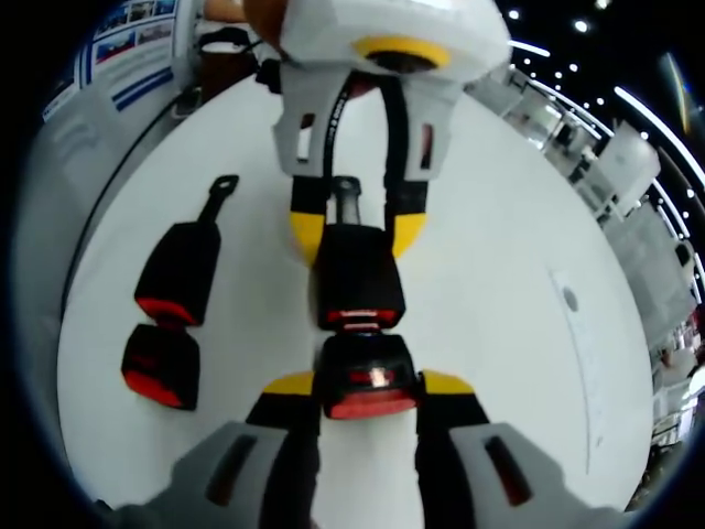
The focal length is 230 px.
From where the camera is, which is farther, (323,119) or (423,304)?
(423,304)

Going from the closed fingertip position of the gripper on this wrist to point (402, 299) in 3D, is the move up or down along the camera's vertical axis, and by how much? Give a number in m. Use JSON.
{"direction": "up", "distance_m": 0.045}

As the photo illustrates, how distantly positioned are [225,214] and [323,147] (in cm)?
12.4

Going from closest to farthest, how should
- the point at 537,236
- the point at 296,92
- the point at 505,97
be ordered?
the point at 296,92
the point at 537,236
the point at 505,97

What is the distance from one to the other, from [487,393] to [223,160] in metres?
0.349

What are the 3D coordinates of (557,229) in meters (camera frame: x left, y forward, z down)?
(-0.362, 0.307, -0.073)

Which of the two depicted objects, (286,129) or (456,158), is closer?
(286,129)

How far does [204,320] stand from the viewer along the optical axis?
0.127m

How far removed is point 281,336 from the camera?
13.5 cm

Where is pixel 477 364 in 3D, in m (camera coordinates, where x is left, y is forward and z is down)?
(-0.088, 0.149, 0.071)

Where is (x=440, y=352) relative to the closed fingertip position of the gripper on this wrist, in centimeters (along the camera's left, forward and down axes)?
(-5.2, 2.5, -0.4)

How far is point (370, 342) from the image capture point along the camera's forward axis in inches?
4.72

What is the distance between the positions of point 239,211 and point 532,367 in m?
0.299

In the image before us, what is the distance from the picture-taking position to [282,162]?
10.7 centimetres

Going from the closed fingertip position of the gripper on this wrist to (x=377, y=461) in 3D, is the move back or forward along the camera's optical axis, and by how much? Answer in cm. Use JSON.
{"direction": "back", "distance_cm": 2.2}

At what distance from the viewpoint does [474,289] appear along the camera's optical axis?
0.612ft

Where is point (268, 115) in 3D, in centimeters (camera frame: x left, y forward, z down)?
(15.2, 30.1, -25.6)

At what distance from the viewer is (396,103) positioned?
0.331 ft

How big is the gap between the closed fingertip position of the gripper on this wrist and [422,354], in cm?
4.4

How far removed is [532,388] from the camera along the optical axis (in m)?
0.143

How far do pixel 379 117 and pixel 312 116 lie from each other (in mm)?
342

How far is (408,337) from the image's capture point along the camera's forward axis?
0.152m

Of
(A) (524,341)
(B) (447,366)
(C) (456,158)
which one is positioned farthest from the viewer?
(C) (456,158)

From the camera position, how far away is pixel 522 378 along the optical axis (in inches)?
5.80

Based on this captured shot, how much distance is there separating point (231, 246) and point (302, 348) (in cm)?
9.7

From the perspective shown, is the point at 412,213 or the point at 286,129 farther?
the point at 412,213

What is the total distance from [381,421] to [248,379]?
8.4 cm
